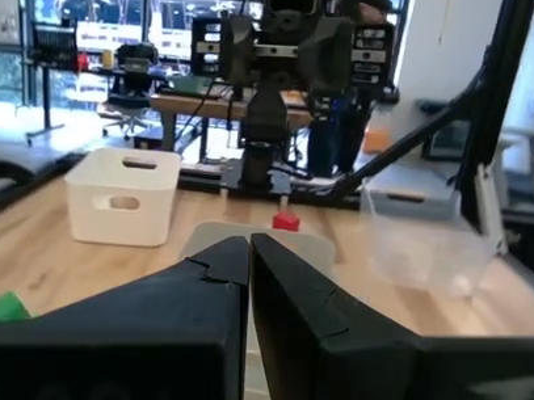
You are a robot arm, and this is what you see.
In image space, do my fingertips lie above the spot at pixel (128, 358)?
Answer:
yes
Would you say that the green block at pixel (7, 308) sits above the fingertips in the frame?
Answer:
no
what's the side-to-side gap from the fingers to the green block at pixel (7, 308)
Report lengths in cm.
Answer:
18.8 centimeters to the left
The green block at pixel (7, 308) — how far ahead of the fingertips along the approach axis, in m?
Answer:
about 0.215 meters
